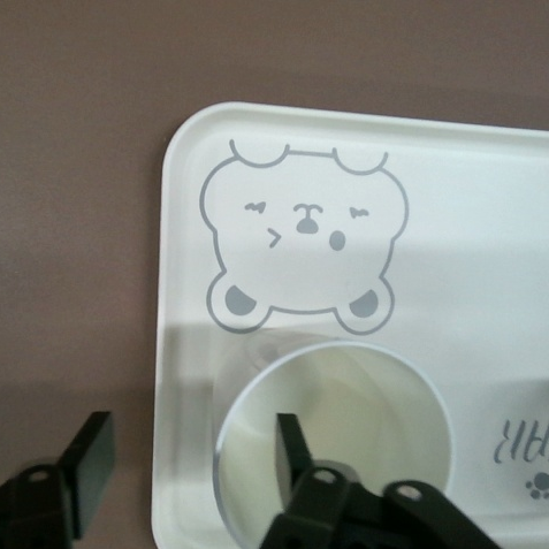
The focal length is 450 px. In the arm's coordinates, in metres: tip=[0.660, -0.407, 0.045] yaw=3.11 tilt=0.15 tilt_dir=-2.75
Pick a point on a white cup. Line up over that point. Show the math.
White cup: pixel (340, 419)
Going straight down, the gripper lands at: (186, 412)
Gap right in the picture ~ 0.069 m
Gap up in the picture ~ -0.003 m
Picture right, in the arm's axes = (cos(yaw), sin(yaw)) = (cos(3.11), sin(3.11)) = (-1.000, 0.032)
Picture up, in the arm's axes = (-sin(yaw), cos(yaw)) = (-0.032, -1.000)
Move = gap right * picture right + gap up * picture up = 0.069 * (-1.000, 0.032) + (-0.003) * (-0.032, -1.000) = (-0.069, 0.005) m
New position = tip + move = (0.660, -0.407) + (-0.069, 0.005) = (0.591, -0.402) m
Distance to move = sqrt((-0.069)**2 + 0.005**2) = 0.069 m
Lined up before moving (within 0.02 m)? 0.069 >= 0.02, so no
